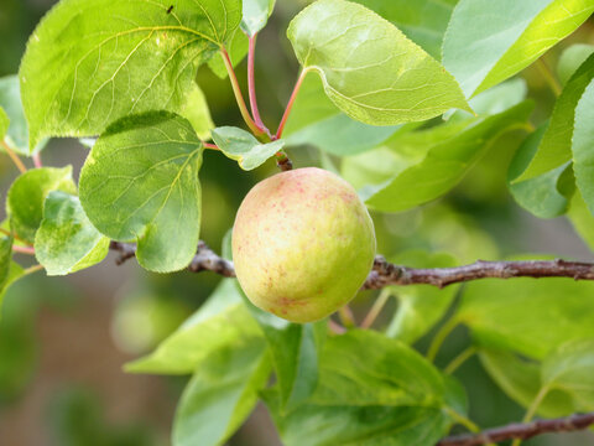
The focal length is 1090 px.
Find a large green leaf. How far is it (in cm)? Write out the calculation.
Pixel: (438, 160)
Opposite edges: (366, 203), (531, 104)
Apparent size = sqrt((531 - 366)**2 + (203 - 104)**2) = 192 px
Real size ~ 6.7 cm
Depth = focal length * real size / apparent size = 1090 * 6.7 / 192 = 38.0 cm
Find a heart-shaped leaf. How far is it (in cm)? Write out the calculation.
Pixel: (147, 187)
Opposite edges: (134, 115), (162, 271)
Apparent size = sqrt((162 - 134)**2 + (271 - 115)**2) = 158 px
Real size ~ 4.5 cm
Depth = focal length * real size / apparent size = 1090 * 4.5 / 158 = 31.0 cm
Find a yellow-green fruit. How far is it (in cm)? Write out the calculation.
Pixel: (302, 244)
Opposite edges: (290, 320), (314, 169)
Apparent size = sqrt((314 - 290)**2 + (320 - 169)**2) = 153 px
Real size ~ 4.2 cm
Depth = focal length * real size / apparent size = 1090 * 4.2 / 153 = 29.9 cm
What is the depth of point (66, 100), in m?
0.306
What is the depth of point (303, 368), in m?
0.393
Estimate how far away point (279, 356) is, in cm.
38.6
